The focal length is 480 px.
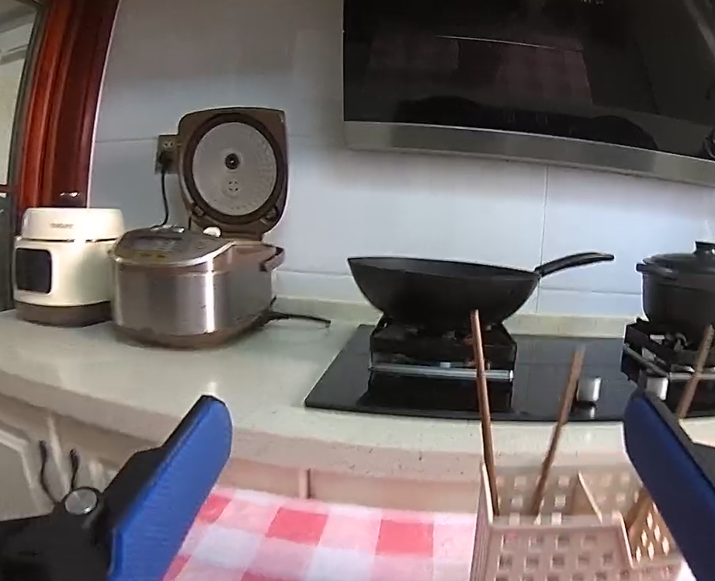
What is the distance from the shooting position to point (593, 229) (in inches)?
38.02

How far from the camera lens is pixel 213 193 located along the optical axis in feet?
3.271

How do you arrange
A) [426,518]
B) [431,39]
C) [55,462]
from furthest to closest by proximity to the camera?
[431,39] → [55,462] → [426,518]

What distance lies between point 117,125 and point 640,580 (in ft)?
4.476

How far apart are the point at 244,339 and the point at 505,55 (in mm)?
696

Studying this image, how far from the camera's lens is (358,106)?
0.884 m

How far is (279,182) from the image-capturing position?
96.4 cm

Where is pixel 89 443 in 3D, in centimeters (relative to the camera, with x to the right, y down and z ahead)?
(-37.0, 20.7, 55.7)

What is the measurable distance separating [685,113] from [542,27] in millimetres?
352

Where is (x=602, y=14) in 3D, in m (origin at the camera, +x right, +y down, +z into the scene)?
(0.428, -0.502, 0.680)

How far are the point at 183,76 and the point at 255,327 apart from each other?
670 millimetres

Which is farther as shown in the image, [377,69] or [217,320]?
[377,69]

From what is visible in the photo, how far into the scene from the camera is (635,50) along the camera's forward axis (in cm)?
70.4

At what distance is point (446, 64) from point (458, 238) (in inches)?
14.72

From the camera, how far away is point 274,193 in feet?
3.193

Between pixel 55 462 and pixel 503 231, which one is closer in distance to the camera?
pixel 55 462

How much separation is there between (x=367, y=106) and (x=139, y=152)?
24.83 inches

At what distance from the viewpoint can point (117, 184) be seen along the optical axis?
1.136 m

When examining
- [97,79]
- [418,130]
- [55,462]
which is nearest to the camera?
[55,462]

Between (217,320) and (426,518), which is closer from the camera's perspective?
(426,518)

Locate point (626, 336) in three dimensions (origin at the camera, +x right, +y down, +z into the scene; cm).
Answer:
(50.4, 9.3, 80.2)

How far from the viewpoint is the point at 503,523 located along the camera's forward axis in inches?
9.69

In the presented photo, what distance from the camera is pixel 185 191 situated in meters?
0.997
